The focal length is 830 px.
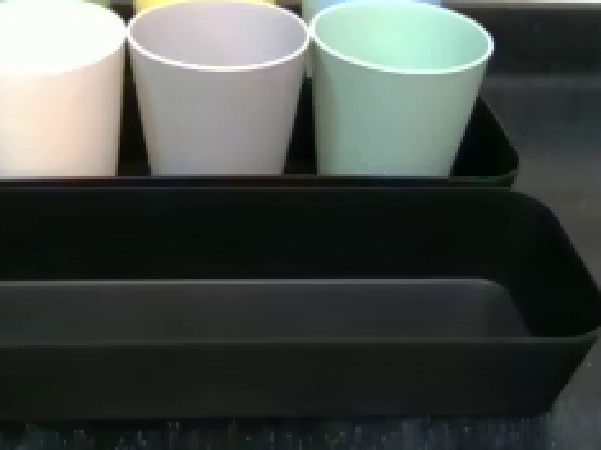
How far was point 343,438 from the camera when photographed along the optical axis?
285mm

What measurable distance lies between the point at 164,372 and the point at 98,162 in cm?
11.6

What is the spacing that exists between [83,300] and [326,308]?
0.099m

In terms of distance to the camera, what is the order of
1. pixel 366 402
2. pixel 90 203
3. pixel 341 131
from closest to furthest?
1. pixel 366 402
2. pixel 90 203
3. pixel 341 131

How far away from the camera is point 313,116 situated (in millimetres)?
369

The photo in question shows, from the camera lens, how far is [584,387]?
0.314 metres

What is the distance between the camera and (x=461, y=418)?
0.294 meters

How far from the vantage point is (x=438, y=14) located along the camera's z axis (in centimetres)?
37.3

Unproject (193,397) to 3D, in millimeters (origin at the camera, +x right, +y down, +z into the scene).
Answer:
(-36, 57, 274)

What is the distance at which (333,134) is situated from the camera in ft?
1.172

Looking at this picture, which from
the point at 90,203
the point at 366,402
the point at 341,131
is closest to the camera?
the point at 366,402

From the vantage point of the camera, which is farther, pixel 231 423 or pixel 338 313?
pixel 338 313

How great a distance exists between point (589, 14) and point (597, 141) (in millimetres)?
83

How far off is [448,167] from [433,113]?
4.0 cm

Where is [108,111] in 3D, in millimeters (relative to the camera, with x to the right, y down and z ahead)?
(-79, -47, 335)

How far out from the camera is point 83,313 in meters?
0.328

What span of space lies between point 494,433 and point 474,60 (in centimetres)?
15.7

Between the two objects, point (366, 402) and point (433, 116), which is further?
point (433, 116)

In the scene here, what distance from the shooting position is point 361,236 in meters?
0.345

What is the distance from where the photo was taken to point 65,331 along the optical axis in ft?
1.045

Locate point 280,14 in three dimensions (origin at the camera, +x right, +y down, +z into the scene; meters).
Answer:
(-0.009, -0.093, 0.364)

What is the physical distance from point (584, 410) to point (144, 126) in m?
0.204

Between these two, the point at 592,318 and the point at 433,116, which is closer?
the point at 592,318
